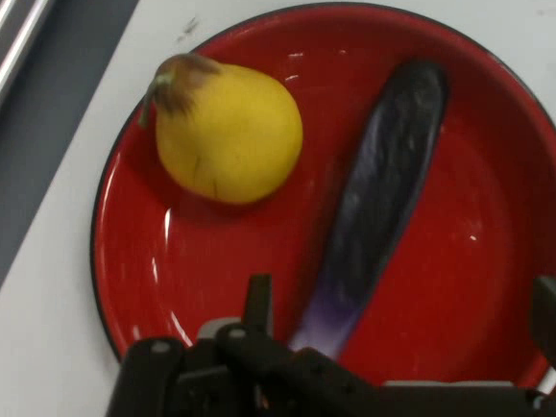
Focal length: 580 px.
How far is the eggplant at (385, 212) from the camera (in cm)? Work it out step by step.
True size: about 3.6 cm
Opposite edges: (342, 198), (409, 220)
Size in pixels = sqrt((409 - 342)^2 + (220 - 198)^2) = 71 px
Distance from the camera = focal length * true size / size in pixels = 580 * 3.6 / 71 = 29.4 cm
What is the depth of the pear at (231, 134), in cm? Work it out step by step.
True size: about 8.4 cm
Opposite edges: (142, 111), (299, 152)
Size in pixels = sqrt((299 - 142)^2 + (152 - 111)^2) = 162 px
Distance from the camera = focal length * true size / size in pixels = 580 * 8.4 / 162 = 30.1 cm
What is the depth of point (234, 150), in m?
0.286
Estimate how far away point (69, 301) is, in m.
0.331
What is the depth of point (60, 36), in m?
0.392
